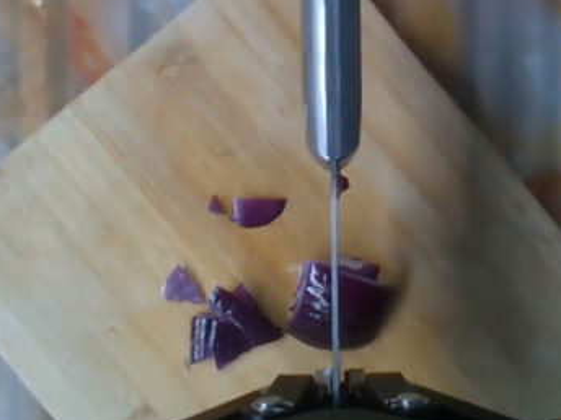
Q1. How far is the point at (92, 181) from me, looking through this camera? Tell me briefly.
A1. Looking through the camera, the point at (92, 181) is about 35.0cm away.

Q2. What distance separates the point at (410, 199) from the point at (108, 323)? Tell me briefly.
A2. Straight-line distance, the point at (410, 199) to the point at (108, 323): 15.0cm.

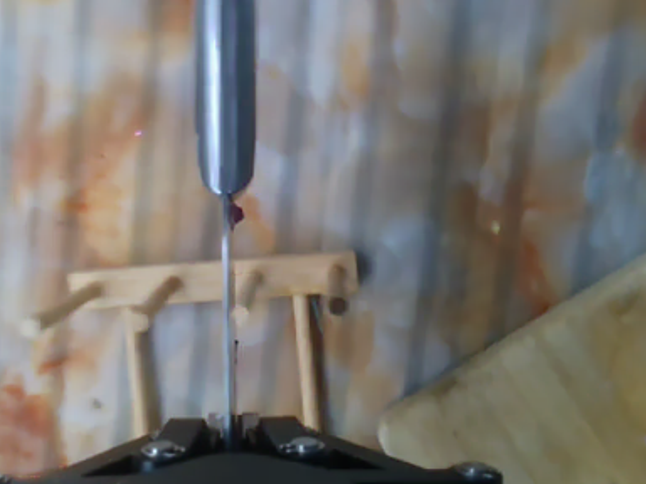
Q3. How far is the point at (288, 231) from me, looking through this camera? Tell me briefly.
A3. Looking through the camera, the point at (288, 231) is about 41.6cm away.

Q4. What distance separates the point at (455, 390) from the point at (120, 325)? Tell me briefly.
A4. Straight-line distance, the point at (455, 390) to the point at (120, 325): 18.6cm.

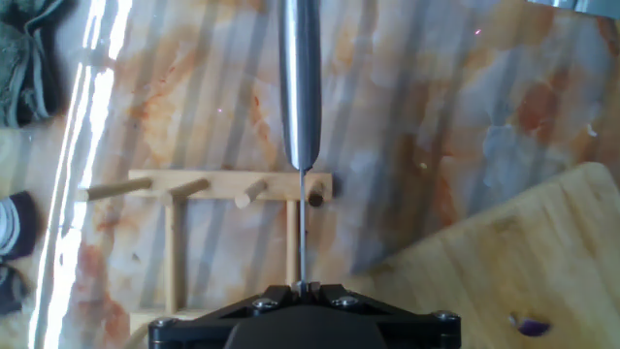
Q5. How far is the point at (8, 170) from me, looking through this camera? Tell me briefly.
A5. Looking through the camera, the point at (8, 170) is about 35.0cm away.

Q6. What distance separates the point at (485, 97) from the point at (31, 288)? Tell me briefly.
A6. Straight-line distance, the point at (485, 97) to the point at (31, 288): 39.4cm.

